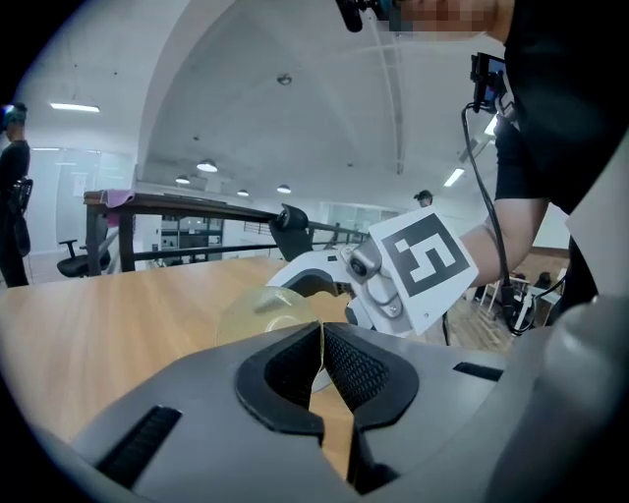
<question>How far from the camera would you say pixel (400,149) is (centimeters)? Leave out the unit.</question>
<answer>316.5</answer>
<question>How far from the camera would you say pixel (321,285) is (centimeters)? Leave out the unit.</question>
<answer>16.9</answer>
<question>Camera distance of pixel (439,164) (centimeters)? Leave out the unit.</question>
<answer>320.9</answer>
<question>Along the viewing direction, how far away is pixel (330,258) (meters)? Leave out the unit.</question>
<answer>0.159</answer>
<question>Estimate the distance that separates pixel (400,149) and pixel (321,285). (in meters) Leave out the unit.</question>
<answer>4.551</answer>
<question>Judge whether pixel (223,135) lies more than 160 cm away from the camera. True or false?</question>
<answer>True.</answer>
